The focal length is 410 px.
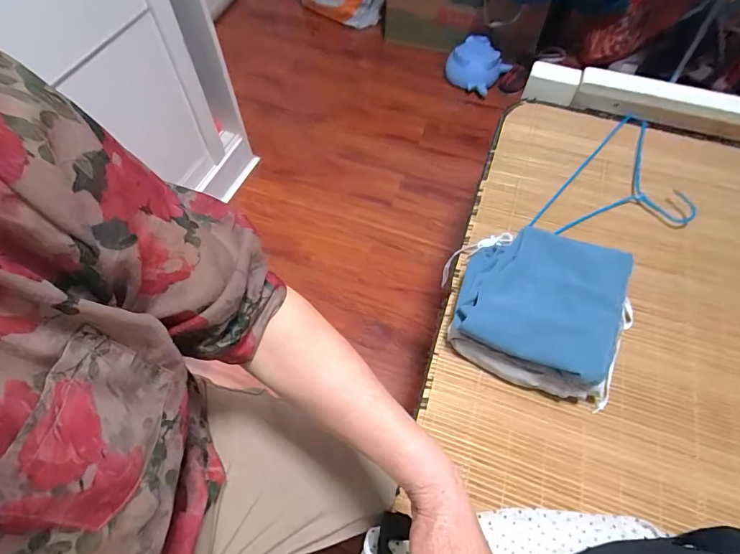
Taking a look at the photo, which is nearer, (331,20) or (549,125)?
(549,125)

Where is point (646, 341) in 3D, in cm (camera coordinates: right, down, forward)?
(42.0, 9.7, 62.6)

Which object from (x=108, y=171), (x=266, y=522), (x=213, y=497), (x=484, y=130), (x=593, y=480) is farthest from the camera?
(x=484, y=130)

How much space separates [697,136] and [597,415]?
2.076 ft

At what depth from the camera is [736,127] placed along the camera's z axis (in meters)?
0.814

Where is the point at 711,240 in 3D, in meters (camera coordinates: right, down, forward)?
(0.579, -0.063, 0.701)

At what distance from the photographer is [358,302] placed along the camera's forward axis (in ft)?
3.554

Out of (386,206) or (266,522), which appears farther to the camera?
(386,206)

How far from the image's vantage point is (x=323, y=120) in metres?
1.590

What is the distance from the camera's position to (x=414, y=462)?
1.015ft

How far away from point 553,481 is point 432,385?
187 mm

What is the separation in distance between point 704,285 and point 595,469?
0.369 m

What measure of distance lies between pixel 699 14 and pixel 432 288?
1.218 metres

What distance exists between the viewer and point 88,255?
185mm

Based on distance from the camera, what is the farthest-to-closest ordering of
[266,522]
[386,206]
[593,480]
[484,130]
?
[484,130], [386,206], [593,480], [266,522]

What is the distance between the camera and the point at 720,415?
57.4 centimetres

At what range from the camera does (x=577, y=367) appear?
19.97 inches

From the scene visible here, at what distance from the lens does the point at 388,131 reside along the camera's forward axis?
1518mm

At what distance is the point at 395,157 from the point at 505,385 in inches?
40.81

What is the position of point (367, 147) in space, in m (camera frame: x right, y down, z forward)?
(-0.009, -0.462, 1.473)

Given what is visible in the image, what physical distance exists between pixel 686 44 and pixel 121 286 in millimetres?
1809

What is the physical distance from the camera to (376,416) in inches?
12.68

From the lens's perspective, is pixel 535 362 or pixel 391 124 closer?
pixel 535 362
